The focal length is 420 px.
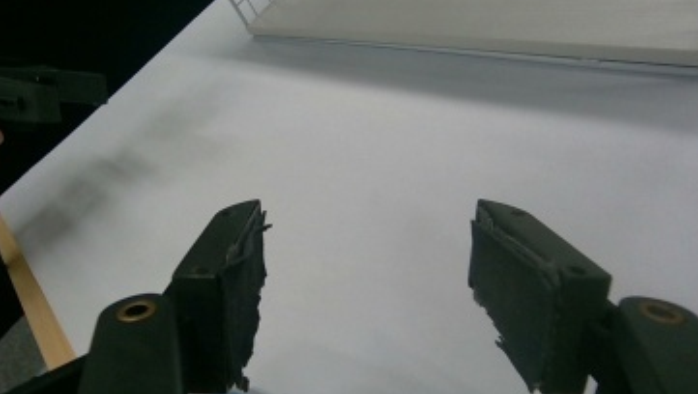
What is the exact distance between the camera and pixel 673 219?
7.18 inches

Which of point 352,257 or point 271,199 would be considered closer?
point 352,257

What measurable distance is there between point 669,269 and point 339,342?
0.14 m

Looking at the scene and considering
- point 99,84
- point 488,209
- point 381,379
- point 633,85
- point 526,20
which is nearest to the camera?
point 488,209

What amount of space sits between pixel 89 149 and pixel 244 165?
243 mm

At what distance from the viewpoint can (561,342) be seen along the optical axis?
66 millimetres

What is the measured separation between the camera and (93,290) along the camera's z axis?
1.009 feet

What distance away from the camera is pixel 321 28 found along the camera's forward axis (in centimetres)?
38.3

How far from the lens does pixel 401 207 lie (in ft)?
0.80

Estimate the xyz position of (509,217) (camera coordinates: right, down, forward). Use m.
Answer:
(0.031, 0.004, 0.082)

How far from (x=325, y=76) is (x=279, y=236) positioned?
15.7cm

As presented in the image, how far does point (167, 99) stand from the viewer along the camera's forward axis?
0.45m

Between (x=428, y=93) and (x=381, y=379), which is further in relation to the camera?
(x=428, y=93)

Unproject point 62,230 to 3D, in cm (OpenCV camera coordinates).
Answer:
(-26.6, 3.1, 37.7)

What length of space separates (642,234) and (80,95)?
379 millimetres

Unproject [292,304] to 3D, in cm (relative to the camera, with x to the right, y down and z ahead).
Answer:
(-3.1, 6.0, 23.2)

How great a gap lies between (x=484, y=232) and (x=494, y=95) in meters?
0.20

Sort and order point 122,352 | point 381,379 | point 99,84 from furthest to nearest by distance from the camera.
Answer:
point 99,84
point 381,379
point 122,352

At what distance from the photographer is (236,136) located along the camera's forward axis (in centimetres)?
35.4

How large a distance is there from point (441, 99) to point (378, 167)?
0.212ft

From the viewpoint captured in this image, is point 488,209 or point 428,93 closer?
point 488,209

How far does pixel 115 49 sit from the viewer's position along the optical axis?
100.8 cm

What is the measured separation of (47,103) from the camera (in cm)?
26.6
